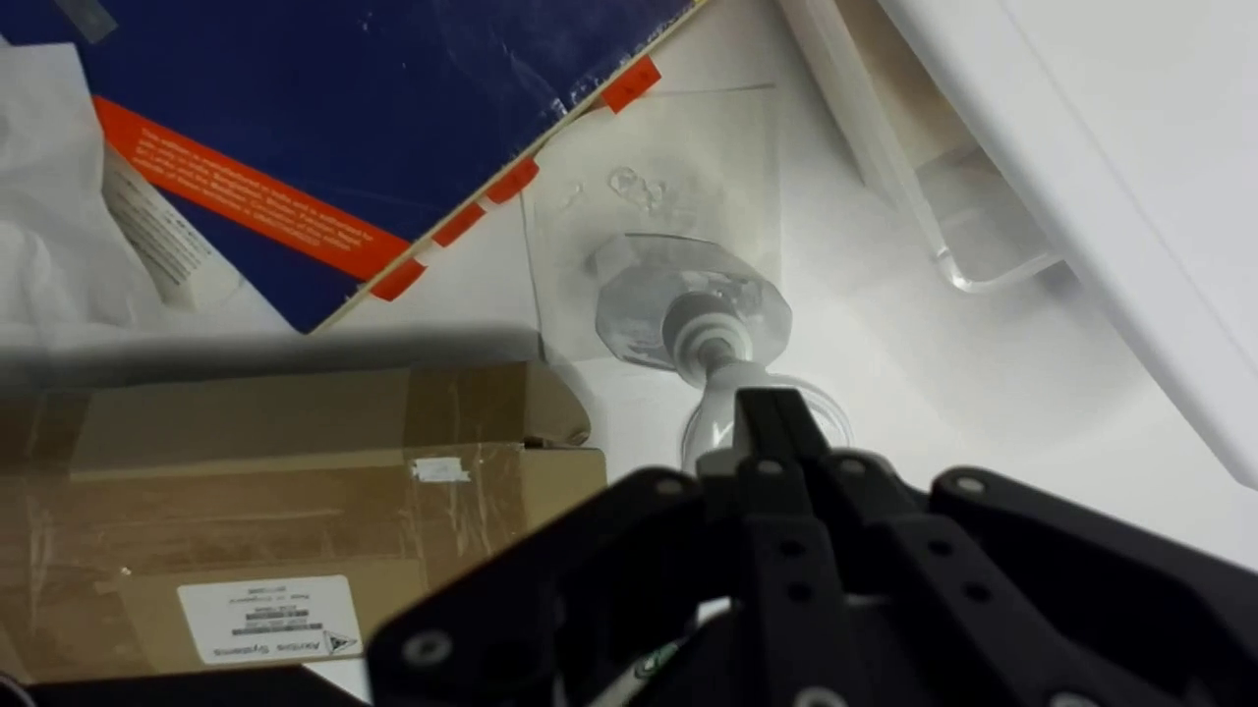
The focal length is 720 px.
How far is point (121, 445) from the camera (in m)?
0.31
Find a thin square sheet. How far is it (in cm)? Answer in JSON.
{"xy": [688, 129], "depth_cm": 34.3}
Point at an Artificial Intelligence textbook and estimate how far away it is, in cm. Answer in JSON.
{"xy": [373, 89], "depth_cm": 28.7}
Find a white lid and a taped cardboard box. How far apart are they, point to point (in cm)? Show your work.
White lid: at (1160, 158), depth ≈ 23.9 cm
Taped cardboard box: at (286, 501), depth ≈ 31.8 cm
Gap in the image plane ≈ 35.2 cm
Depth gap = 31.8 − 23.9 = 7.9 cm
Straight-line distance = √(gap in the image plane² + depth gap²) = √(35.2² + 7.9²) = 36.1 cm
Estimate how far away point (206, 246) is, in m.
0.34
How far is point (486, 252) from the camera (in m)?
0.35
